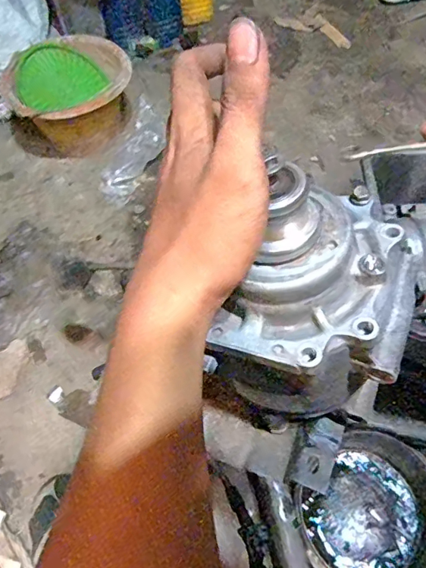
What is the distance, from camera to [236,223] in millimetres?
193

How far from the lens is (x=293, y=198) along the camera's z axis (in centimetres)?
21.5

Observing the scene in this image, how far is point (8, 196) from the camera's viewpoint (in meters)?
1.005

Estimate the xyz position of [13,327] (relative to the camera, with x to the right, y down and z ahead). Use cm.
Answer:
(-34.7, 7.5, 82.0)

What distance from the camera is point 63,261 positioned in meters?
0.904

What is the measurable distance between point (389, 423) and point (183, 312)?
567 mm

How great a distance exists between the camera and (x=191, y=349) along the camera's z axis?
0.198 metres

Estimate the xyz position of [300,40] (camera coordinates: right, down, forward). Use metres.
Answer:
(0.235, -0.653, 1.241)

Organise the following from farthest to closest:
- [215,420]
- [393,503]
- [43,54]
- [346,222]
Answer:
[43,54]
[393,503]
[215,420]
[346,222]

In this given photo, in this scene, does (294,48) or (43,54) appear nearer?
(43,54)

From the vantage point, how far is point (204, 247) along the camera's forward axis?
0.649ft

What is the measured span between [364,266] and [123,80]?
82.4 centimetres

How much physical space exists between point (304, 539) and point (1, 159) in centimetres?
96.9

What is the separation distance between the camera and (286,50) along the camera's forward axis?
1.258m

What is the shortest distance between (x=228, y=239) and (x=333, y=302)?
78mm

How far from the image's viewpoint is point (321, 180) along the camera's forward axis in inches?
39.66

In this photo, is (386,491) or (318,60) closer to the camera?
(386,491)

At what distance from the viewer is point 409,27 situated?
128.0cm

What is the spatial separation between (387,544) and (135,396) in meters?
0.628

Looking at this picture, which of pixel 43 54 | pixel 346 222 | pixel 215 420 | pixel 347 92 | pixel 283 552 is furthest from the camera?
pixel 347 92

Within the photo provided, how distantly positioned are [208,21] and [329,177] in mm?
651

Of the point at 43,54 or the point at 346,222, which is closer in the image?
the point at 346,222

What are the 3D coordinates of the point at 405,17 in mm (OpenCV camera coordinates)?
(542, -748, 1295)
